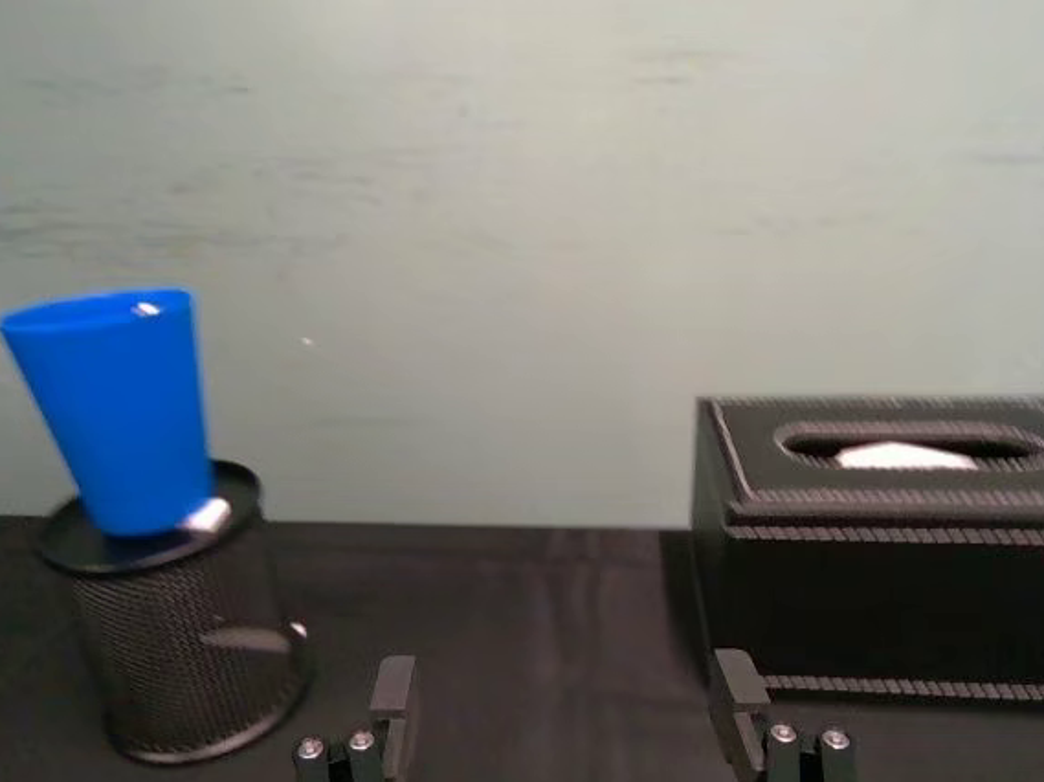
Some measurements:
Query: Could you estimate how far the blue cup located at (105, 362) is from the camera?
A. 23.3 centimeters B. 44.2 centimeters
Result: A
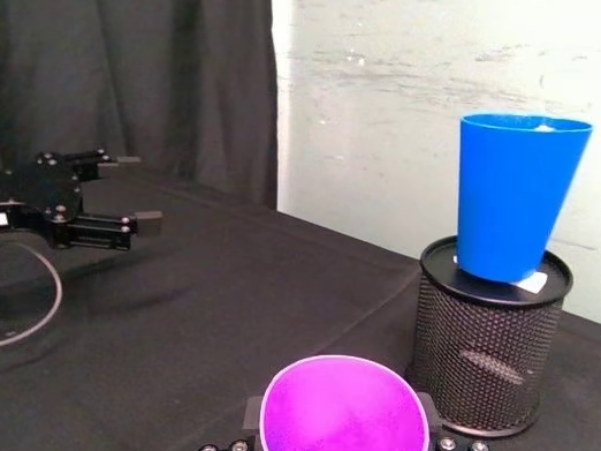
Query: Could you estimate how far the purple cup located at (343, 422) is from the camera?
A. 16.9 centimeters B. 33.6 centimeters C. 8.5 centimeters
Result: A
